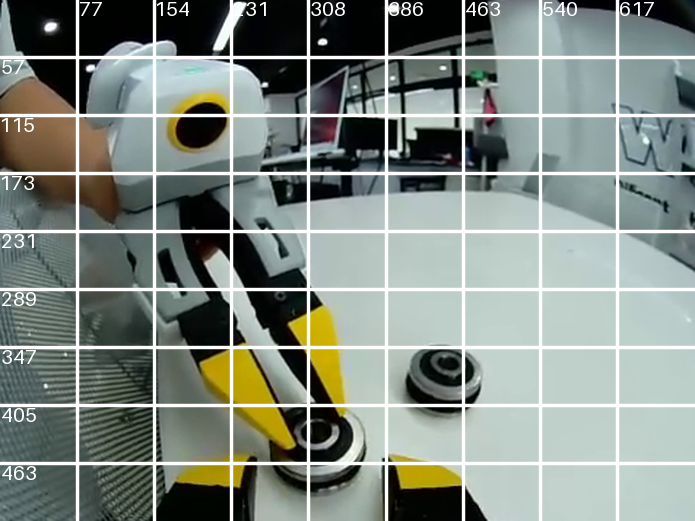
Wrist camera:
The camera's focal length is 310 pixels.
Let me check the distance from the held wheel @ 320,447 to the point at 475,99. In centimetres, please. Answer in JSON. {"result_cm": 337.5}
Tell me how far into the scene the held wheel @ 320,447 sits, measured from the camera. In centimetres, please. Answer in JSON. {"result_cm": 10.7}
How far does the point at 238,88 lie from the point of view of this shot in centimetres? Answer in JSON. {"result_cm": 9.5}
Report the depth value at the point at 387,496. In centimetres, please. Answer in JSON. {"result_cm": 8.4}
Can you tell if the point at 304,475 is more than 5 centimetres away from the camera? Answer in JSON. {"result": true}
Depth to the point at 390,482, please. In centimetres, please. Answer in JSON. {"result_cm": 8.4}
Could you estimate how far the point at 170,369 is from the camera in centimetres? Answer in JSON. {"result_cm": 17.1}
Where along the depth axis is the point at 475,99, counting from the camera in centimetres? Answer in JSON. {"result_cm": 267.2}
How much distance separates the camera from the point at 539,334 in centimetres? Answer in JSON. {"result_cm": 21.0}
